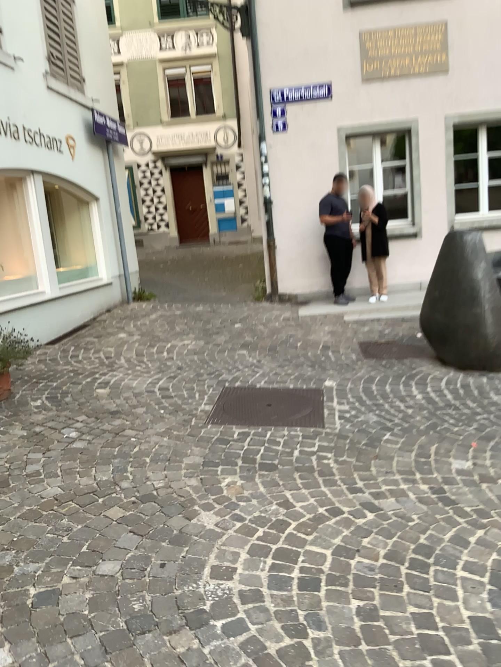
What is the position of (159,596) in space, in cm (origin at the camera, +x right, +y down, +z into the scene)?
(-35, 101, 212)

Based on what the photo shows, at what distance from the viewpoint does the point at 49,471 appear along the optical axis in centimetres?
312

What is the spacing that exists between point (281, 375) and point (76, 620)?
2.99 m

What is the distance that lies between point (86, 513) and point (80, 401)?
166 cm

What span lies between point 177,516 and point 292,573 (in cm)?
67

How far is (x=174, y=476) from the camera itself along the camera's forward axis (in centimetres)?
307

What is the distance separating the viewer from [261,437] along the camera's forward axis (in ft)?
11.7

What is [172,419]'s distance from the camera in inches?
153

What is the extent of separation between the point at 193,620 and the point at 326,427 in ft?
6.27

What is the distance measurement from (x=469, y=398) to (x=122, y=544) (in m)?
2.81

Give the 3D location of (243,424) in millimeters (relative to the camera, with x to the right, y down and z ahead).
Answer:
(-60, 632, 3781)

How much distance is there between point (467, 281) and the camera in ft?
15.3

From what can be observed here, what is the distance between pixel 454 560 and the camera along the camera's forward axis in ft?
7.79

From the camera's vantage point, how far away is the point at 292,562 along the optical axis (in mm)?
2330

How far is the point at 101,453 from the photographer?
11.0 feet

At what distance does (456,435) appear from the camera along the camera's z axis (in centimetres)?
356

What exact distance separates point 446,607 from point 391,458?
121cm

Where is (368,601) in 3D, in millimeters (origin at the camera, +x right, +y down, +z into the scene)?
(441, 1025, 2115)
